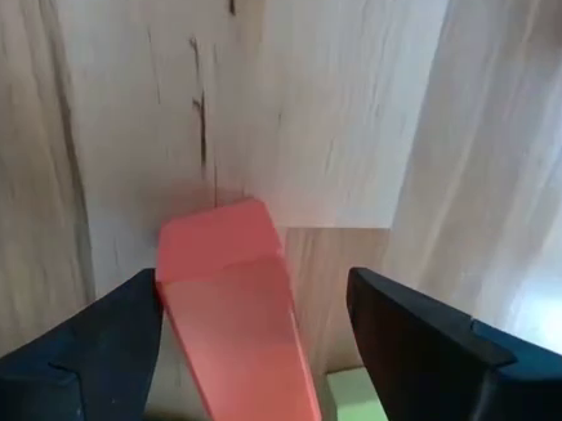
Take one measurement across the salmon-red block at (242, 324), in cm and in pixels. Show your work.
Physical size ≈ 2.8 cm
Edges: (181, 342), (294, 310)
Size in pixels = √((294 − 181)² + (342 − 310)²) = 117 px
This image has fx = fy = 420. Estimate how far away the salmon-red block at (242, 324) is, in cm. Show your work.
Depth = focal length × physical size / size in pixels = 420 × 2.8 / 117 = 10.1 cm
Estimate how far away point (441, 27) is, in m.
0.102
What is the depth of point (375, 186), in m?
0.120
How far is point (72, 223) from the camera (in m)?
0.118
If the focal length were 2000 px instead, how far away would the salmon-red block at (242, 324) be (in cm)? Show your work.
Depth = focal length × physical size / size in pixels = 2000 × 2.8 / 117 = 47.9 cm
